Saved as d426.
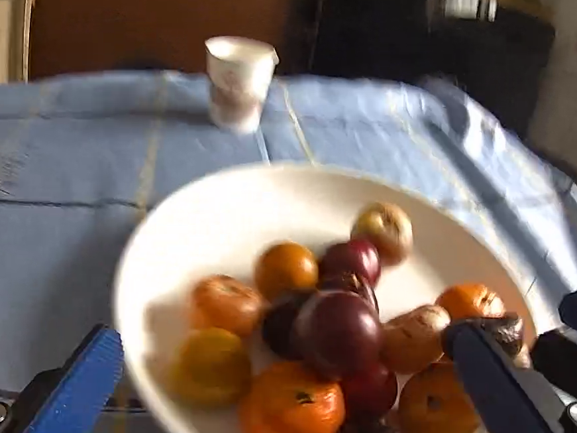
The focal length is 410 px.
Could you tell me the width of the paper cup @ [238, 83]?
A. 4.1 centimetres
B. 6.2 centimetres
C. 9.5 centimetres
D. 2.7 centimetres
B.
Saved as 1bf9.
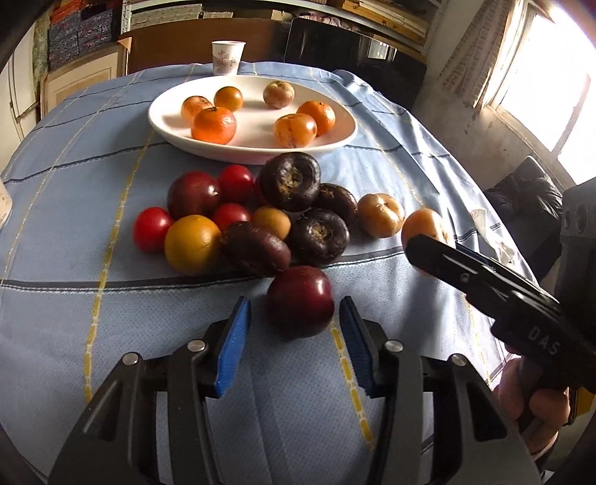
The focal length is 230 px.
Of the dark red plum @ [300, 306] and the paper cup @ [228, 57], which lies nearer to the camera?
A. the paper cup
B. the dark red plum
B.
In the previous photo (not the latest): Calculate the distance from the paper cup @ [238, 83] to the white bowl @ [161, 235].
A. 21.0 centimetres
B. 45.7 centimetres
A.
